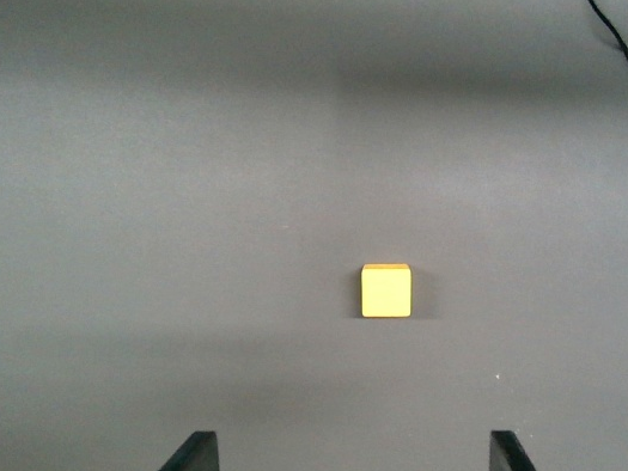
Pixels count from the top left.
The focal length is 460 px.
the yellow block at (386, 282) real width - 0.050 m
